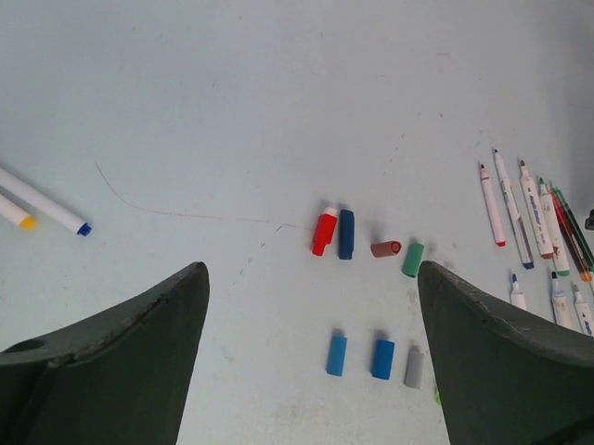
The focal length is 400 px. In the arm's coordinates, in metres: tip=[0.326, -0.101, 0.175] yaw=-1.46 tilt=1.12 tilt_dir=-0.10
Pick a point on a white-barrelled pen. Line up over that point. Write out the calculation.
White-barrelled pen: at (587, 322)
Going straight down, the gripper lands at: (229, 286)
Error right in the image ≈ 0.395 m
Error up in the image ≈ -0.036 m
Image right, in the arm's axes = (cos(yaw), sin(yaw)) = (cos(-1.46), sin(-1.46)) = (0.111, -0.994)
Image up, in the arm's axes = (-sin(yaw), cos(yaw)) = (0.994, 0.111)
Move = error right × image right + error up × image up = 0.395 × (0.111, -0.994) + (-0.036) × (0.994, 0.111) = (0.008, -0.397) m
New position = tip + move = (0.326, -0.101) + (0.008, -0.397) = (0.334, -0.498) m
Length of the move = √(0.008² + (-0.397)²) = 0.397 m
Lined up already (within 0.02 m)? 0.397 ≥ 0.02, so no
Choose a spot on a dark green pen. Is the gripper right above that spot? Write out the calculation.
Dark green pen: at (561, 199)
Going straight down, the gripper lands at: (229, 286)
Error right in the image ≈ 0.377 m
Error up in the image ≈ 0.103 m
Image right, in the arm's axes = (cos(yaw), sin(yaw)) = (cos(-1.46), sin(-1.46)) = (0.111, -0.994)
Image up, in the arm's axes = (-sin(yaw), cos(yaw)) = (0.994, 0.111)
Move = error right × image right + error up × image up = 0.377 × (0.111, -0.994) + 0.103 × (0.994, 0.111) = (0.144, -0.363) m
New position = tip + move = (0.326, -0.101) + (0.144, -0.363) = (0.470, -0.464) m
Length of the move = √(0.144² + (-0.363)²) = 0.391 m
Lined up (within 0.02 m)? 0.391 ≥ 0.02, so no
